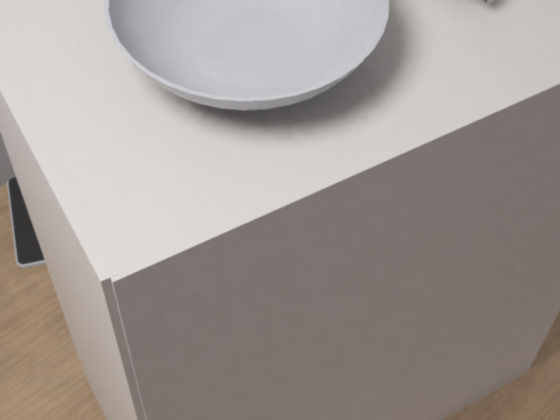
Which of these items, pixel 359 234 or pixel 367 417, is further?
pixel 367 417

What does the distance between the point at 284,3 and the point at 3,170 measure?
3.815 ft

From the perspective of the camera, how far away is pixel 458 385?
1035 mm

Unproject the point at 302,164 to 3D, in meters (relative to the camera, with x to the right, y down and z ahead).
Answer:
(0.014, -0.029, 0.586)

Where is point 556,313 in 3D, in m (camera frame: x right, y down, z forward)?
(0.310, 0.116, 1.026)

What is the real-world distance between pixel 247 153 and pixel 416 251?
7.53 inches

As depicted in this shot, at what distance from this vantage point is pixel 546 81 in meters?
0.633

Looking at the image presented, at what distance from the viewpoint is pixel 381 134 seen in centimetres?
60.2

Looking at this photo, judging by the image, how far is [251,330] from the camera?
668 mm

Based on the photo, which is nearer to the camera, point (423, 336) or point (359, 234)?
point (359, 234)

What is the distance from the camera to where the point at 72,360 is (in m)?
1.148

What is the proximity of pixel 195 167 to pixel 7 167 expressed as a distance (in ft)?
3.990

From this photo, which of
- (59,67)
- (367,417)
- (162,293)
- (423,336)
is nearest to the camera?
(162,293)

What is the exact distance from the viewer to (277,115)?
0.611 meters

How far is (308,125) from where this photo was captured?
606mm

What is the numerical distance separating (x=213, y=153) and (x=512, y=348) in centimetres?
57.6

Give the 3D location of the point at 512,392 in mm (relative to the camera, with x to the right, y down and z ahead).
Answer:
(287, 226, 1131)

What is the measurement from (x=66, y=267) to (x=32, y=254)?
1.761 feet

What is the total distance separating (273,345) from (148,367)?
0.378 feet

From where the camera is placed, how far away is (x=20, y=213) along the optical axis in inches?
50.01

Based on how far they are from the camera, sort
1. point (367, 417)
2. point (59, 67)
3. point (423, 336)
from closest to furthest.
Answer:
point (59, 67)
point (423, 336)
point (367, 417)

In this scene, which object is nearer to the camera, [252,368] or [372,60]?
[372,60]

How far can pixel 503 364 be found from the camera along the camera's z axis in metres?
1.067
